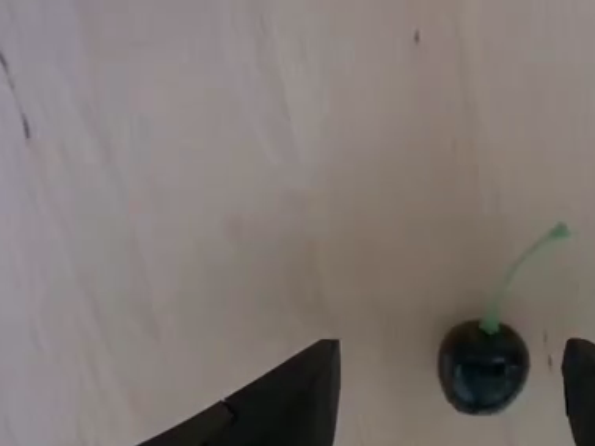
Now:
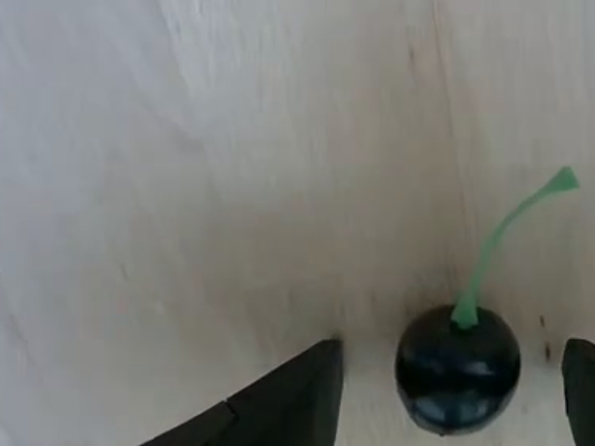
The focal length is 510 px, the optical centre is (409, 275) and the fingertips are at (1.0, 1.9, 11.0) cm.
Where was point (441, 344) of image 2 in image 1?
[473, 345]
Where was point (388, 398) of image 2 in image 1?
[430, 385]
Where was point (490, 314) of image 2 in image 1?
[508, 327]
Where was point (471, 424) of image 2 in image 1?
[492, 406]
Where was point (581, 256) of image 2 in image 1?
[573, 288]
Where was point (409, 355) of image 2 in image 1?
[448, 354]
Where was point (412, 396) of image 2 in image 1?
[449, 383]
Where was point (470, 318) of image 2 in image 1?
[493, 327]
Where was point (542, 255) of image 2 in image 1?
[545, 286]
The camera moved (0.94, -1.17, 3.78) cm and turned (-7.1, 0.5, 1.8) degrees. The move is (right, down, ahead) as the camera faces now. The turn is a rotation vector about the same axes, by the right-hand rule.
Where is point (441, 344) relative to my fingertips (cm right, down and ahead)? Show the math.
Match in image 1: (473, 345)
Lens distortion: small
With the camera's turn undone = (473, 345) rotated by (7.1, -0.5, -1.8) degrees = (469, 279)
Disparity in y = 279 - 344 = -65 px
Pixels from centre = 279 - 275 = 4 px
Depth = (focal length * move down - pixels from centre * move ahead) / disparity = (510 * (-1.17) - 4 * 3.78) / (-65) = (-596.7 - 15.12) / (-65) = -611.82 / (-65) = 9.4 cm
Right of the camera = (x - centre x) * depth / focal length = (441 - 409) * 9.4 / 510 = 0.6 cm
Down from the camera = (y - centre y) * depth / focal length = (344 - 275) * 9.4 / 510 = 1.3 cm
From the fingertips = (right, down, depth) - fingertips = (0.6, 1.3, 9.4) - (1.0, 1.9, 11.0) = (-0.4, -0.6, -1.6) cm
Would the fingertips close on that exact spot? maybe
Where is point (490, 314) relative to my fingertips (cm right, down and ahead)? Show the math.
Match in image 1: (508, 327)
Lens distortion: small
With the camera's turn undone = (508, 327) rotated by (7.1, -0.5, -1.8) degrees = (504, 261)
Disparity in y = 261 - 314 = -53 px
Pixels from centre = 261 - 275 = -14 px
Depth = (focal length * move down - pixels from centre * move ahead) / disparity = (510 * (-1.17) - (-14) * 3.78) / (-53) = (-596.7 - (-52.92)) / (-53) = -543.78 / (-53) = 10.3 cm
Right of the camera = (x - centre x) * depth / focal length = (490 - 409) * 10.3 / 510 = 1.6 cm
Down from the camera = (y - centre y) * depth / focal length = (314 - 275) * 10.3 / 510 = 0.8 cm
From the fingertips = (right, down, depth) - fingertips = (1.6, 0.8, 10.3) - (1.0, 1.9, 11.0) = (0.6, -1.1, -0.7) cm
Would the fingertips close on that exact spot? maybe
